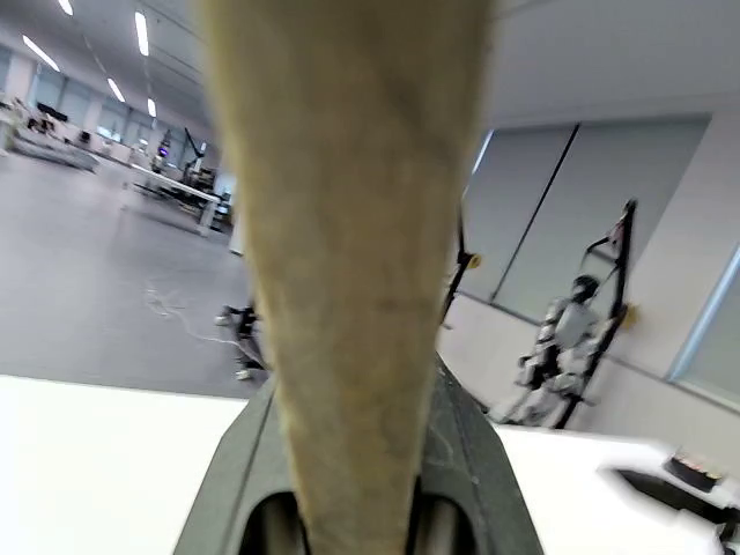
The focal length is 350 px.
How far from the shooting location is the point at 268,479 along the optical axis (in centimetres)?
5.3

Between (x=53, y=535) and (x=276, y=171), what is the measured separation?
0.343m

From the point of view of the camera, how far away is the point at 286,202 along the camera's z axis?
0.123ft

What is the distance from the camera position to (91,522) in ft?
0.856

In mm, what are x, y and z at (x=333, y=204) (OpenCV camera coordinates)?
(-4, -11, 38)

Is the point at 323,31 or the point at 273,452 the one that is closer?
the point at 323,31

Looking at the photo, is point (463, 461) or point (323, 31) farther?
point (463, 461)

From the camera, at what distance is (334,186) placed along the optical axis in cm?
3.7

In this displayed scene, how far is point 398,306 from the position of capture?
41 mm

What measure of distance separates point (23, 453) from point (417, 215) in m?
0.409

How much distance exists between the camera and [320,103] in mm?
36

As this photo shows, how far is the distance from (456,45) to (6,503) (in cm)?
38.4

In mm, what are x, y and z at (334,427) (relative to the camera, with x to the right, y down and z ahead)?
(-5, 16, 46)

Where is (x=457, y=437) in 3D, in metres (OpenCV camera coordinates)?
(0.015, 0.023, 0.060)

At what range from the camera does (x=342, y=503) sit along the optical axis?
52mm

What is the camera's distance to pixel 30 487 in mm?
265

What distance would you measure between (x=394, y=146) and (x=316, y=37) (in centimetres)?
1.2

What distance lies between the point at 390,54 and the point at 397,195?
13 millimetres

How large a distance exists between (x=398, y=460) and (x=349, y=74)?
0.047 metres

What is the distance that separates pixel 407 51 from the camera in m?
0.035
